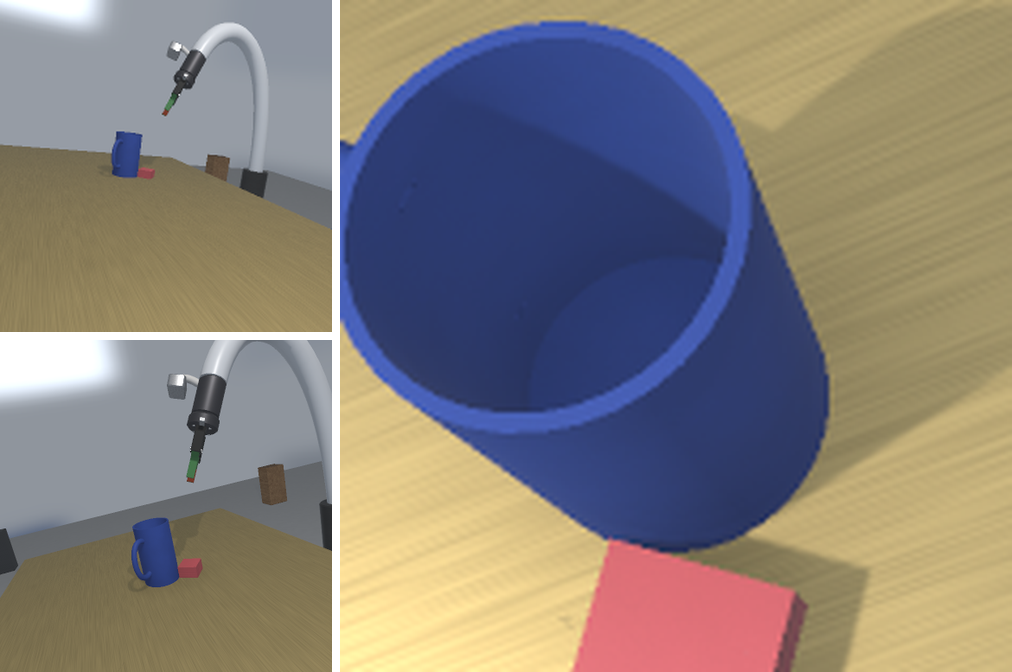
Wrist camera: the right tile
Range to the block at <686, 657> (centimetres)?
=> Approximately 31.5 cm
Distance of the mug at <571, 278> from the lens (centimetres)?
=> Approximately 35.1 cm
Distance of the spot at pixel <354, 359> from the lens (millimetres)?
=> Approximately 370 mm
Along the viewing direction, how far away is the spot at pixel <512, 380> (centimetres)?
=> Approximately 34.3 cm
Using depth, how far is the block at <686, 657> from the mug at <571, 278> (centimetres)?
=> Approximately 8.7 cm
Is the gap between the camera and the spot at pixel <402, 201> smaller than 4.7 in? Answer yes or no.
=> No
